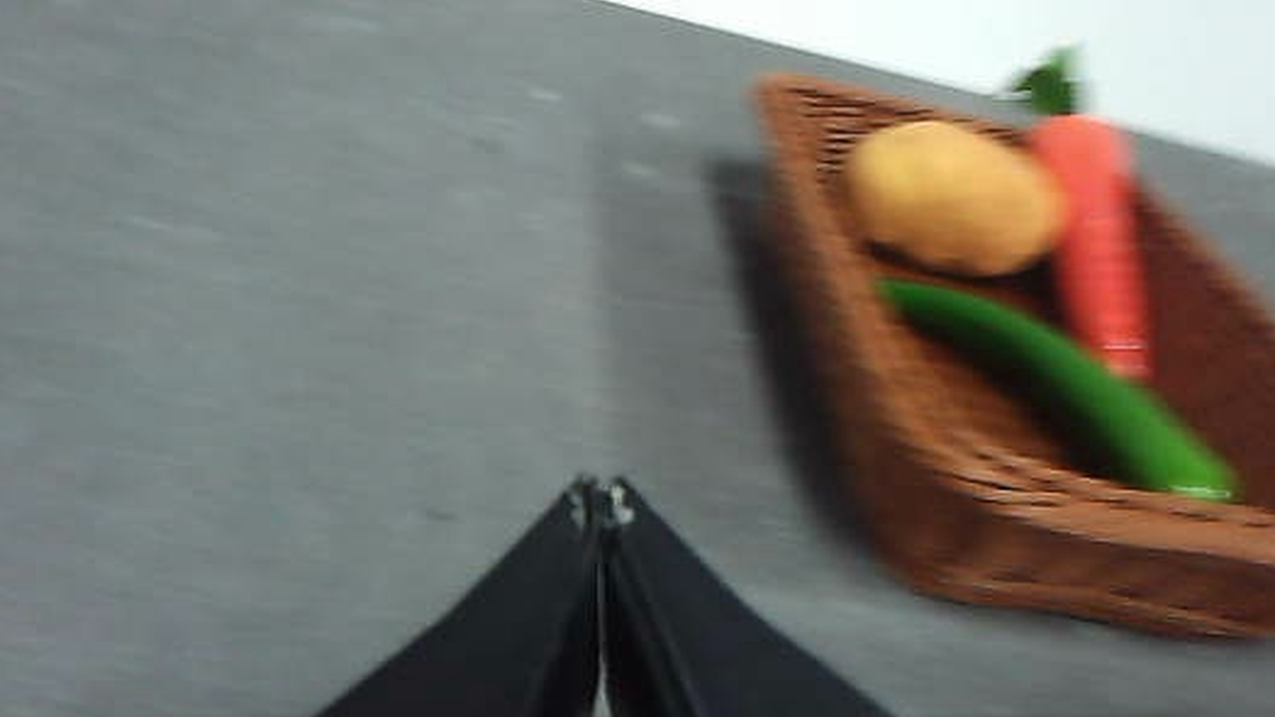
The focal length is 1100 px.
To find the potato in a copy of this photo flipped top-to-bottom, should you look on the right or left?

right

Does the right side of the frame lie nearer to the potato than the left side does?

yes

